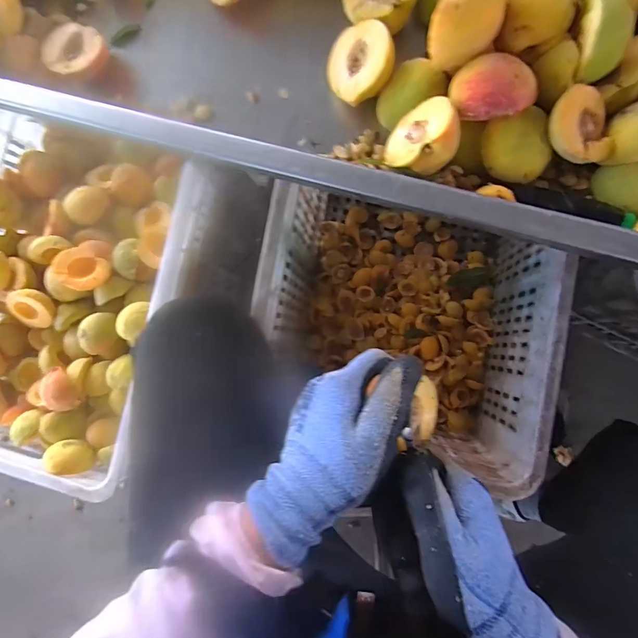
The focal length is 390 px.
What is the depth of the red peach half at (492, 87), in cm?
28.1
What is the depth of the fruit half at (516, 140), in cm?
30.7
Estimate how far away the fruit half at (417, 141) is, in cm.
31.3
